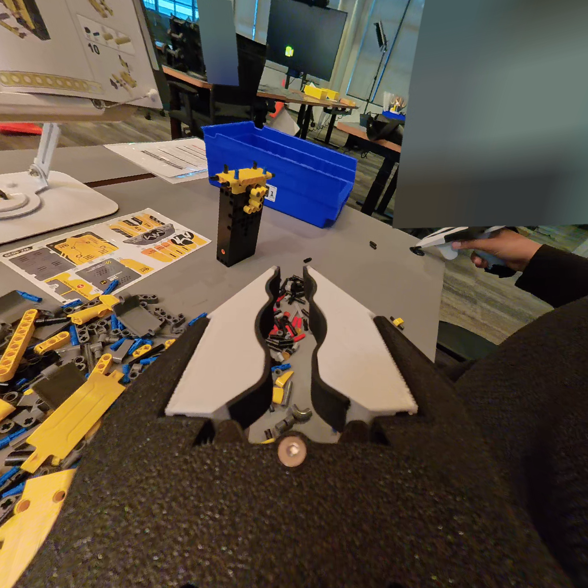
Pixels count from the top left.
What depth would a depth sensor at the camera report for the surface at (x=277, y=148) (mm)? Answer in a sentence. -> The surface at (x=277, y=148) lies at roughly 623mm from the camera.
I'd like to know how much farther the surface at (x=190, y=167) is than the surface at (x=58, y=412) from where the camera is. I need it in mm. Answer in a sentence. -> The additional distance from the camera to the surface at (x=190, y=167), beyond the surface at (x=58, y=412), is 402mm.
Give the depth of the surface at (x=7, y=283) relative to the camera. I need it in mm. Answer in a sentence. -> The distance between the camera and the surface at (x=7, y=283) comes out to 244mm.
